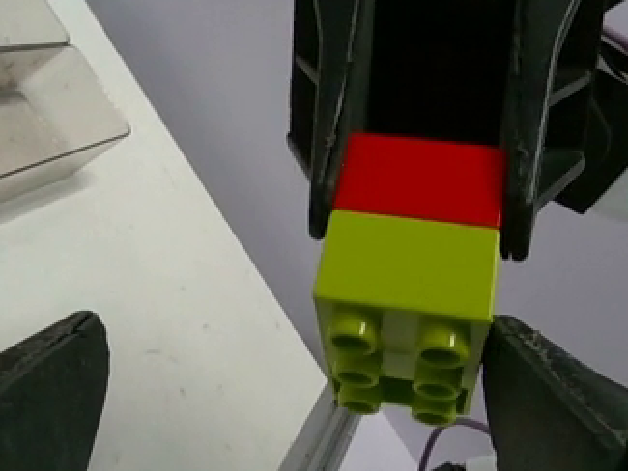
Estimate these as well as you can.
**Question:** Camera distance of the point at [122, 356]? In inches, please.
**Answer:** Approximately 20.7 inches.

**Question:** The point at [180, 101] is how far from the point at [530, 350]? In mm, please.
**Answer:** About 734 millimeters.

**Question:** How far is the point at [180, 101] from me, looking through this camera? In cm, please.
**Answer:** Roughly 81.3 centimeters.

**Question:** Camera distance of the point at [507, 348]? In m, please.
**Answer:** That's 0.127 meters.

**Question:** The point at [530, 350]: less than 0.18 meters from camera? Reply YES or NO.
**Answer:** YES

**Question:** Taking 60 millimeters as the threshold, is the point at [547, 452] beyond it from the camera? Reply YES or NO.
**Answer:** YES

